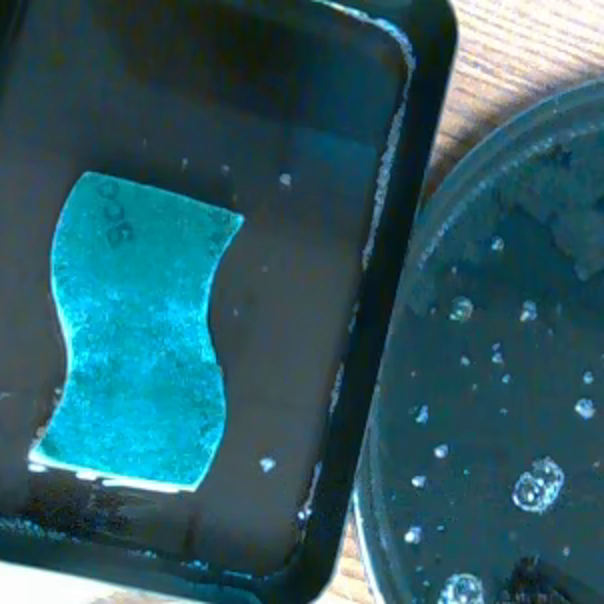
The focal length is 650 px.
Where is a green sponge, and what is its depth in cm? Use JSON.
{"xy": [133, 433], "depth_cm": 27.4}
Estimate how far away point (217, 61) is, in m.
0.289
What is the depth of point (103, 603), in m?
0.279
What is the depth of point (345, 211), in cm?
29.8
